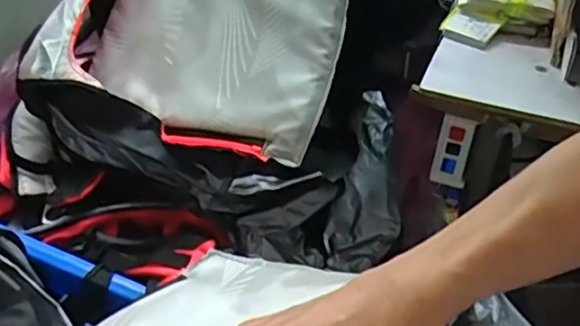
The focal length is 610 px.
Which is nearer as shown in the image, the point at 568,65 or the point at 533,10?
the point at 568,65

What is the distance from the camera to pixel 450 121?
0.802m

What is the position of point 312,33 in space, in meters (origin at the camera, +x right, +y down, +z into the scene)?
(0.029, -0.163, 0.771)

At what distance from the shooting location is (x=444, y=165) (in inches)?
32.88

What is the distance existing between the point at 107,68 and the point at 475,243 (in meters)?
0.788

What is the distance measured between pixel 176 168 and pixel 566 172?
0.551m

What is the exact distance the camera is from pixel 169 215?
0.869 m

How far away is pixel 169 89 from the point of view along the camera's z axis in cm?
88.7

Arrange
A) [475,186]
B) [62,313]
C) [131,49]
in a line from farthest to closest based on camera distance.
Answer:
[131,49]
[475,186]
[62,313]

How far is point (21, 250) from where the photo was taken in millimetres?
715

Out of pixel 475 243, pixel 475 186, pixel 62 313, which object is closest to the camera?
pixel 475 243

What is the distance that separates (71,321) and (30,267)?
0.096 m

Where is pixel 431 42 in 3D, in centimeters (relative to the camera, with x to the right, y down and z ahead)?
(24.2, -20.5, 104.2)

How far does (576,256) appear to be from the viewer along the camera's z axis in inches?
12.02

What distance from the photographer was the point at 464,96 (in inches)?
26.85

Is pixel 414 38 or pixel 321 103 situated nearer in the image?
pixel 321 103

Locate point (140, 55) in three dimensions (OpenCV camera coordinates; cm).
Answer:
(-22.9, -16.5, 93.7)

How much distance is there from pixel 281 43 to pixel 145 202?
308 millimetres

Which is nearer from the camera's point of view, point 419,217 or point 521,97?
point 521,97

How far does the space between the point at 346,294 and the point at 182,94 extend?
2.050 feet

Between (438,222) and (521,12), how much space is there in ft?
1.069

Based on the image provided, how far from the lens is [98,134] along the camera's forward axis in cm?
87.9

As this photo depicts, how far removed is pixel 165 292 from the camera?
0.594 meters
